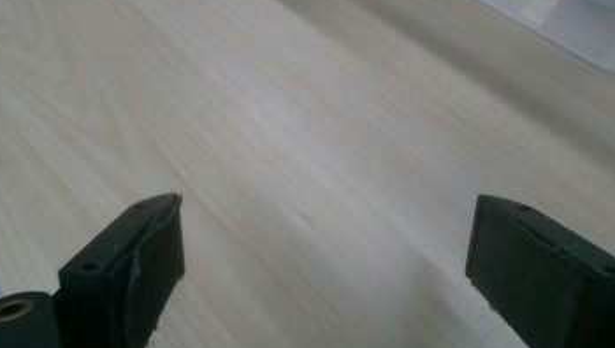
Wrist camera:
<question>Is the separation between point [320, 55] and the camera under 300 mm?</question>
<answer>yes</answer>
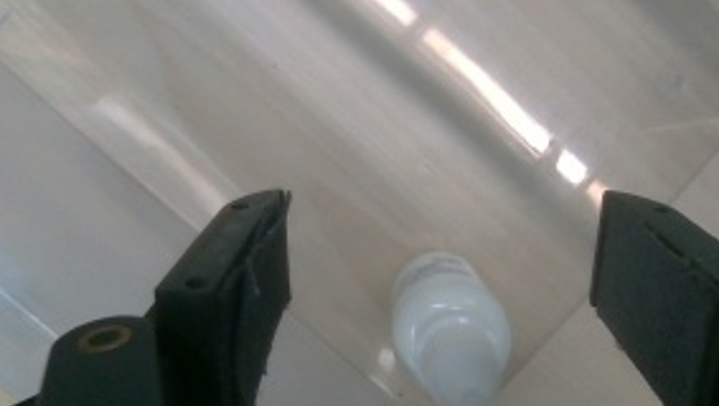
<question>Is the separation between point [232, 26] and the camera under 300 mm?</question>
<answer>yes</answer>
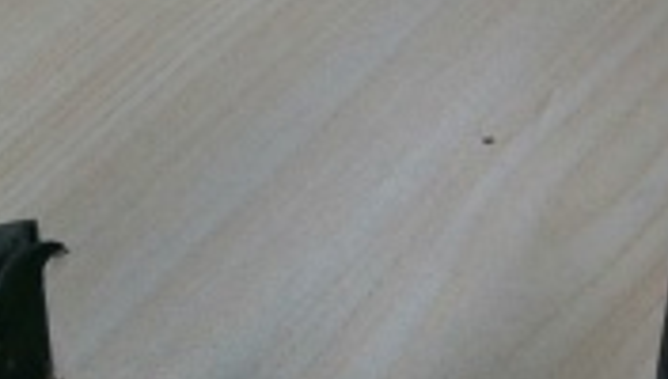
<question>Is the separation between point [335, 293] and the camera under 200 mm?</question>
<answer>yes</answer>
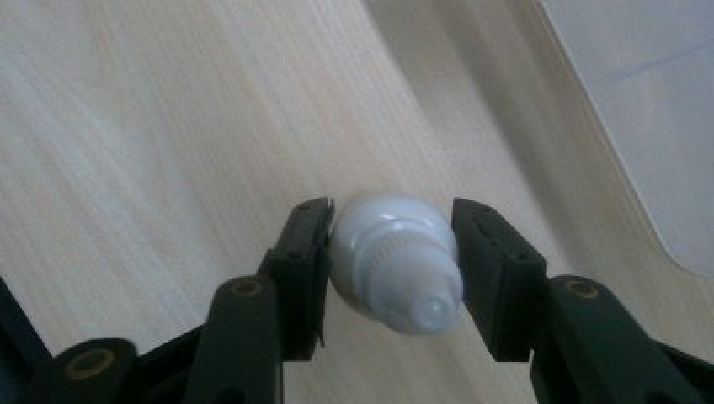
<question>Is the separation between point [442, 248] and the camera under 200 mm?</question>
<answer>yes</answer>
